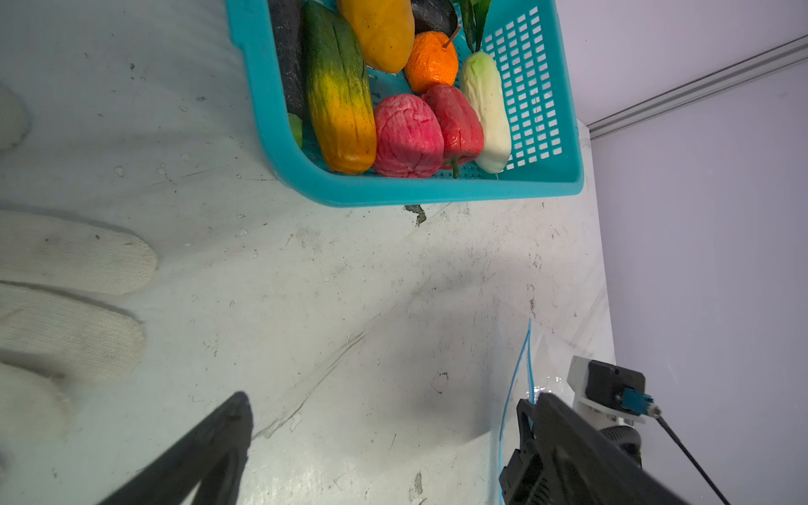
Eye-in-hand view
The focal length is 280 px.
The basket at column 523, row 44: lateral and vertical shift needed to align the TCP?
right by 6.3 in / up by 5.5 in
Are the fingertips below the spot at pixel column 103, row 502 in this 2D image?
no
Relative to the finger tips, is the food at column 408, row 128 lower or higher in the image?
higher
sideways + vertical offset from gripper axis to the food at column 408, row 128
right by 0.5 in / up by 2.6 in
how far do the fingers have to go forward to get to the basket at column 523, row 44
13.8 in
